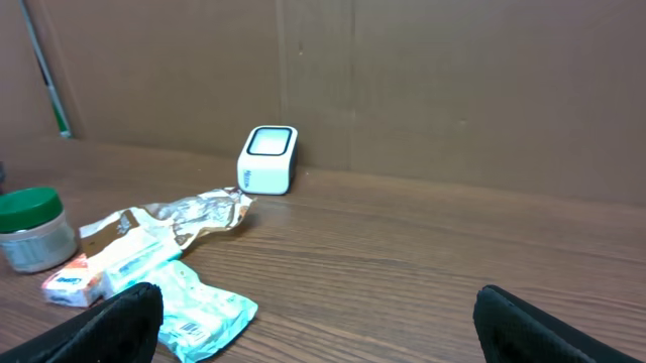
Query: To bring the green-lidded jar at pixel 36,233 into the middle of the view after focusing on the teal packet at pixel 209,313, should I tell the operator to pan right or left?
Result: left
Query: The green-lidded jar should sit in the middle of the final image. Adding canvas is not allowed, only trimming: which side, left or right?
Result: right
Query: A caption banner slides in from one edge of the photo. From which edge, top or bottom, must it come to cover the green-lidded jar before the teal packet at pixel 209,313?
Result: top
